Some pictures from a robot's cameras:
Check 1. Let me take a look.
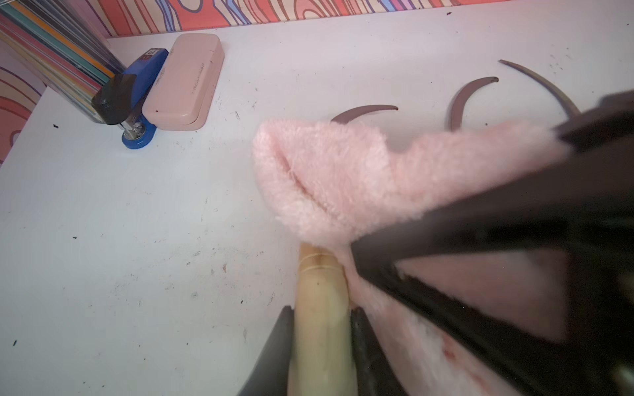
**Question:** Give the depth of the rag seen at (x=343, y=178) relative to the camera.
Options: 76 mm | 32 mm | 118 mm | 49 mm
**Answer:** 76 mm

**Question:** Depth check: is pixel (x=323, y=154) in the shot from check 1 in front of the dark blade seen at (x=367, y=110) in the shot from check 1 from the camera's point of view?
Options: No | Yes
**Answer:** Yes

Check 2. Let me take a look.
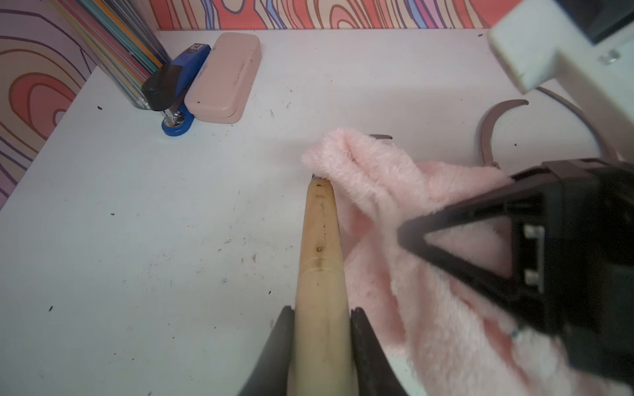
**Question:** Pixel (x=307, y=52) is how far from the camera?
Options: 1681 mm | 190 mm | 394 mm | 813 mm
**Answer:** 394 mm

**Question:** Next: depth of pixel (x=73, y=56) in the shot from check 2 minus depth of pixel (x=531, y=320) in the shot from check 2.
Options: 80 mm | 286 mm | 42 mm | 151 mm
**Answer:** 286 mm

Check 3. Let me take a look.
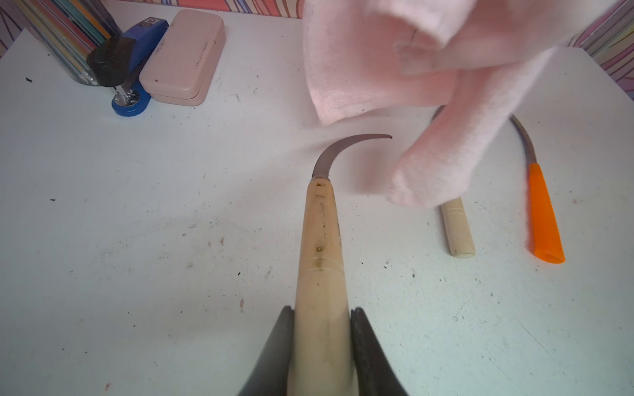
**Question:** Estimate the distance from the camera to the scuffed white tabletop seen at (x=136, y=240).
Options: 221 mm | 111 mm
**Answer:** 221 mm

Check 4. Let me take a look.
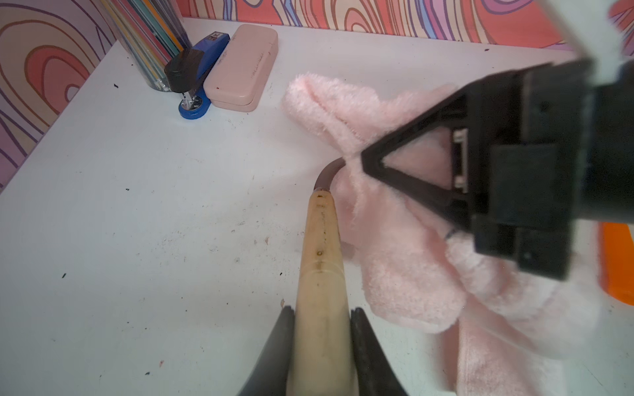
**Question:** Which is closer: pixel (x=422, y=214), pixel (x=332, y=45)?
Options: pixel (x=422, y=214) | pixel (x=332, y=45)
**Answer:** pixel (x=422, y=214)

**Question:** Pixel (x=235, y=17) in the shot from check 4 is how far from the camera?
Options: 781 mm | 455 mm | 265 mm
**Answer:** 455 mm

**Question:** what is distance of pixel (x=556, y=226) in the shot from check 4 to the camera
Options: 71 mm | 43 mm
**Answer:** 71 mm

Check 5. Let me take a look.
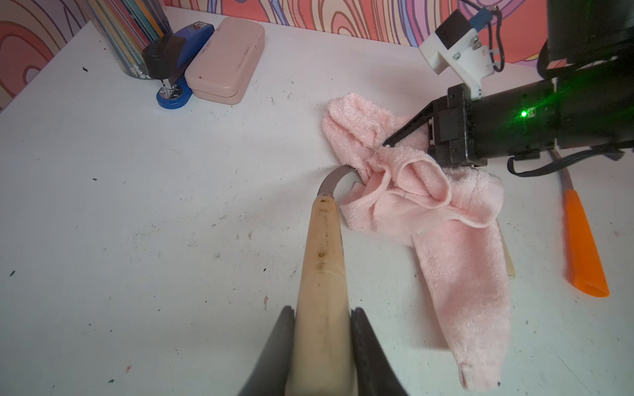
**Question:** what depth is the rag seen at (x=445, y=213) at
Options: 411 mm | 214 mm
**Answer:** 214 mm

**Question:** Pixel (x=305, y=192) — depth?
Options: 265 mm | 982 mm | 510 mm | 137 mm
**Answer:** 265 mm

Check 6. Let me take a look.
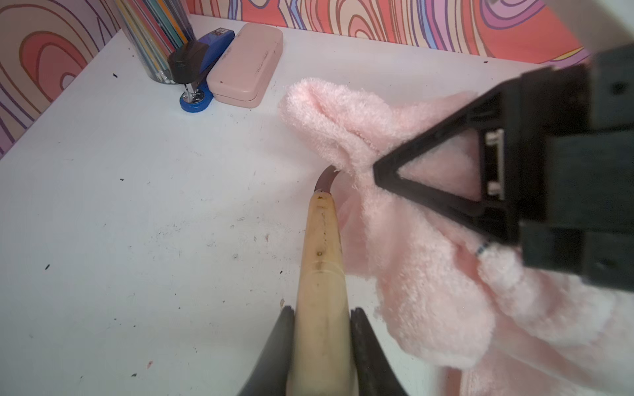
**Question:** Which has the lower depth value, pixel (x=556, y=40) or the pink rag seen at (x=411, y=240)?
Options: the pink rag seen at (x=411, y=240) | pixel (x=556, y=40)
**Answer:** the pink rag seen at (x=411, y=240)

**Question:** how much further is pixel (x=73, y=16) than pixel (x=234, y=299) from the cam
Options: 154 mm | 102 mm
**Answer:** 154 mm

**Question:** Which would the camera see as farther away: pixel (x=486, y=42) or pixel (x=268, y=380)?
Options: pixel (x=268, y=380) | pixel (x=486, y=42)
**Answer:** pixel (x=486, y=42)

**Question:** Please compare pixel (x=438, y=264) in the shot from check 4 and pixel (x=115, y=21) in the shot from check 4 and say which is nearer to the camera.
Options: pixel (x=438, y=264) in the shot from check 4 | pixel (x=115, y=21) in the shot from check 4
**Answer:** pixel (x=438, y=264) in the shot from check 4

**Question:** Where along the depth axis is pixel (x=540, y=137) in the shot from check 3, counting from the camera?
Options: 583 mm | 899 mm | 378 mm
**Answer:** 378 mm

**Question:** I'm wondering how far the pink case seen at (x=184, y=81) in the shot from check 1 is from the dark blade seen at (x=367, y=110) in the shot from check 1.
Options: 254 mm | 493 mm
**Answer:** 254 mm

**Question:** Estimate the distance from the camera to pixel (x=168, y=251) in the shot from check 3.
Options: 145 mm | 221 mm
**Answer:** 221 mm

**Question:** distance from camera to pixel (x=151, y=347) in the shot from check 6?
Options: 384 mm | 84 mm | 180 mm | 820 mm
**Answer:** 180 mm

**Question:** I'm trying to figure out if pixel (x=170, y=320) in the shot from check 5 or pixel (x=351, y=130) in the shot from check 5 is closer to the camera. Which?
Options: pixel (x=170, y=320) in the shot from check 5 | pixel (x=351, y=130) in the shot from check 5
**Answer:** pixel (x=170, y=320) in the shot from check 5

